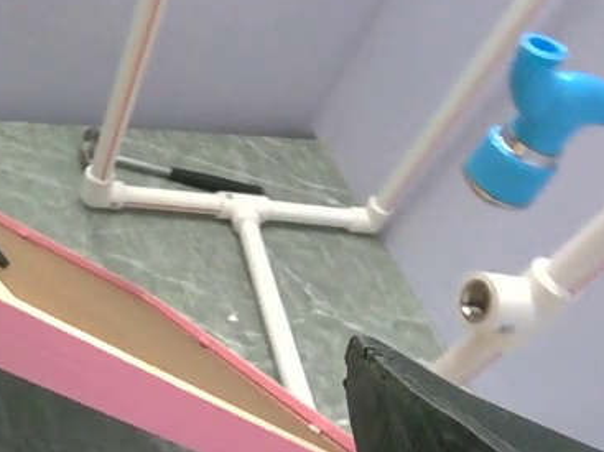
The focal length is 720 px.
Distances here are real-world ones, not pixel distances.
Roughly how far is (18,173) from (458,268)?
535mm

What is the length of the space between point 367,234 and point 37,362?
2.618 ft

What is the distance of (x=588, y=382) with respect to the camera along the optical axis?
0.761m

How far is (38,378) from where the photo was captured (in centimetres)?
22.3

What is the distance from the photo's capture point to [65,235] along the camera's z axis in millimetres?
771

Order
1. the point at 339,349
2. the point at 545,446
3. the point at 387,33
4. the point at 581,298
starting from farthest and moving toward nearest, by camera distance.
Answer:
the point at 387,33 → the point at 339,349 → the point at 581,298 → the point at 545,446

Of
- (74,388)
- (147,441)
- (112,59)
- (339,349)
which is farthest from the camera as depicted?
(112,59)

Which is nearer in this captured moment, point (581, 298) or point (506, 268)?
point (581, 298)

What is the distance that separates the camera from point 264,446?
0.293 metres

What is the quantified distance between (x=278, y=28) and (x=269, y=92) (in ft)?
0.345

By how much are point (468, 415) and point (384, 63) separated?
0.942 metres

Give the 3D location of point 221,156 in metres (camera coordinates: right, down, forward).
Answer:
(-0.114, -0.096, 0.994)

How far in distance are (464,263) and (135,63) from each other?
0.450m

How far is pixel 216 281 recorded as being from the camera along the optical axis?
819mm

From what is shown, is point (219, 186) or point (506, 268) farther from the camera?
point (219, 186)

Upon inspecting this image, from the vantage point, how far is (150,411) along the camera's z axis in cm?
25.5

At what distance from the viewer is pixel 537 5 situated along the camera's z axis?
2.521 feet

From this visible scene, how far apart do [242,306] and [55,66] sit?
38.4 cm

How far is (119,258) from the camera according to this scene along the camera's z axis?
780mm

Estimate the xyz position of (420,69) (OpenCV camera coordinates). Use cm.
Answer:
(14.2, -19.5, 95.5)

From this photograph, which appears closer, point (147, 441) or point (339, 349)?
point (147, 441)

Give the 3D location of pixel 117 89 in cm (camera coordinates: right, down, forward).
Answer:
(-18.7, -13.9, 71.1)

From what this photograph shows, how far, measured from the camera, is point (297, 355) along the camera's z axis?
0.762m
